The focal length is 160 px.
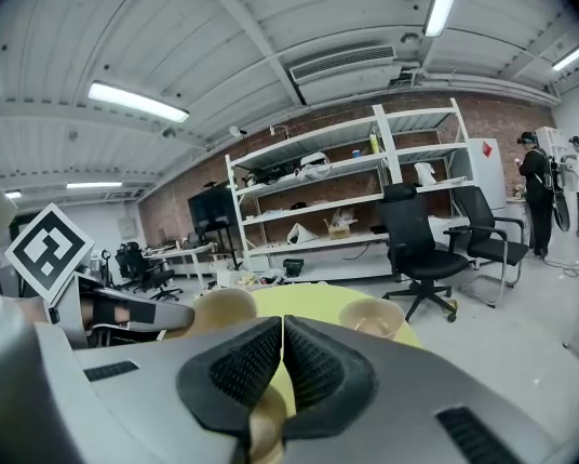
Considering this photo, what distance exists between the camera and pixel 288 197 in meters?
2.706

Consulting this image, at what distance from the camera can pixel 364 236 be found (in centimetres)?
181.1

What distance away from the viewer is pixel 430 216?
78.28 inches

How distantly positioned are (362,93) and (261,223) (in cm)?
272.4

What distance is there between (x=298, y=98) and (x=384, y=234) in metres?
2.400

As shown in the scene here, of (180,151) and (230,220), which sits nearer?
(230,220)

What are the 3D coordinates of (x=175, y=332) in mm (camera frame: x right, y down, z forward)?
(-120, 106, 134)

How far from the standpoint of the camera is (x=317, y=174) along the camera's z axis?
1.812 meters

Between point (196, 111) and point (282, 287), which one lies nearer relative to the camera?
point (282, 287)

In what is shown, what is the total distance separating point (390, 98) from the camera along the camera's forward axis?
1.969m

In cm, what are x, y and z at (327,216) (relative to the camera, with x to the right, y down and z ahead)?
(60.2, -23.8, 254.1)

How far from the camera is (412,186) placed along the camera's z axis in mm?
1457

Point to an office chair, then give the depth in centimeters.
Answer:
(419, 237), 136.2 centimeters

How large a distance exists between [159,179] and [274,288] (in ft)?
16.612

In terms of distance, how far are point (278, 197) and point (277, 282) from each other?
4.829 feet

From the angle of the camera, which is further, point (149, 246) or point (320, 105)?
point (149, 246)

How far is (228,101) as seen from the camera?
2117 mm

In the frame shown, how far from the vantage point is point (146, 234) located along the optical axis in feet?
14.164
